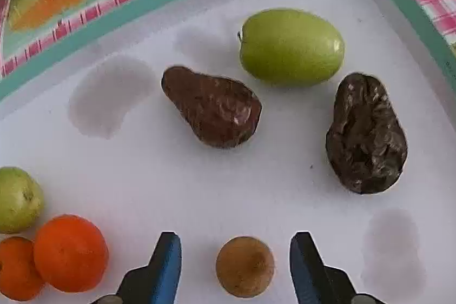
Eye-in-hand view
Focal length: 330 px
The real-world width of the small brown round fruit at pixel <245, 265> is close to 1.0 inches.
The depth at the small brown round fruit at pixel <245, 265> is 5.3 inches.
